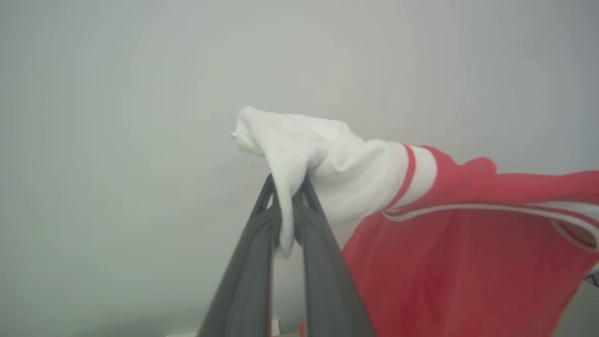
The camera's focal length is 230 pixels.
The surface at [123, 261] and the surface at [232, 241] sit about 22.4 cm from each other.
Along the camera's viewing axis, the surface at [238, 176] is 37.8 cm out.
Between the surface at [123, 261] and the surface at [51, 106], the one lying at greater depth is the surface at [123, 261].
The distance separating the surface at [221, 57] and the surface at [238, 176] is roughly 18.1 cm.
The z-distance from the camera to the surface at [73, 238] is 40.6 cm.
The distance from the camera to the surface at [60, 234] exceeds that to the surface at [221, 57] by 9.9 cm.
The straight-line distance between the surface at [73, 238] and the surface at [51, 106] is 25.3 cm.
